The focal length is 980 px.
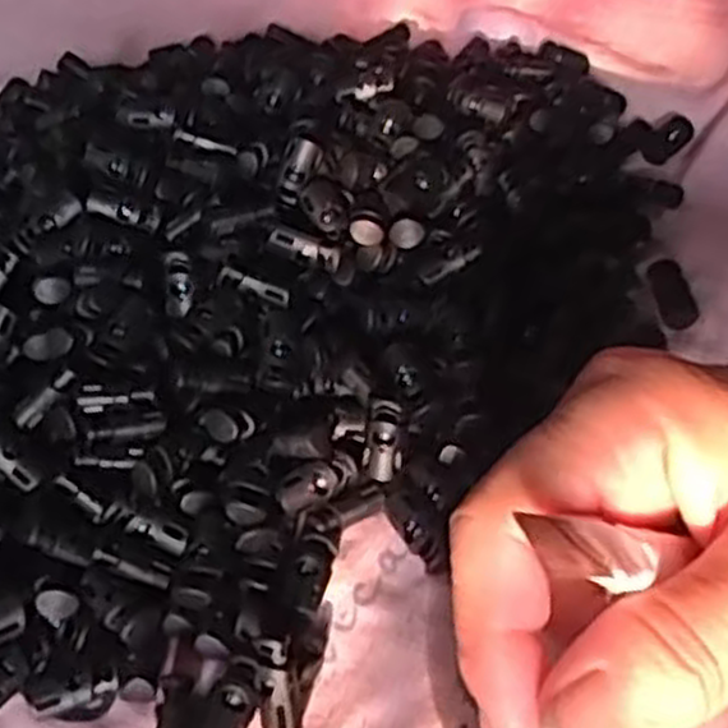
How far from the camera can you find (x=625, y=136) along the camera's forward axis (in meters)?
0.45

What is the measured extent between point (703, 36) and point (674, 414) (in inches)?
14.96

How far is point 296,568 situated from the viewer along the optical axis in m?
0.31

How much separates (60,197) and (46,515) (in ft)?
0.38

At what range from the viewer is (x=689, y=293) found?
0.38 meters

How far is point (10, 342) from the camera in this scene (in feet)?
1.11

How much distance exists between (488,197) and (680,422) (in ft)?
0.66

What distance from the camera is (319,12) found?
1.801 ft

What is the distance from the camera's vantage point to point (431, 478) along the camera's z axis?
0.33 metres

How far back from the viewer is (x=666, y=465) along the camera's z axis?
20.4cm

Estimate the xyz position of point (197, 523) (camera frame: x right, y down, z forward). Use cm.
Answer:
(-5.2, 4.9, 31.3)

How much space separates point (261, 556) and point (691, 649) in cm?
16.1

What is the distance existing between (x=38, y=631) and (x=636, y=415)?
19.6 centimetres

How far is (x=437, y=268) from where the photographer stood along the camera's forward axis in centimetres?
36.2

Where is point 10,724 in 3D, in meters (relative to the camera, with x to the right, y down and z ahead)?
(-0.102, 0.103, 0.294)

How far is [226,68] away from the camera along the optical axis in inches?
16.58

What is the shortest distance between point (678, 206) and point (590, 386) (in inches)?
8.99

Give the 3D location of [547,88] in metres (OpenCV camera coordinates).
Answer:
(0.087, -0.131, 0.454)
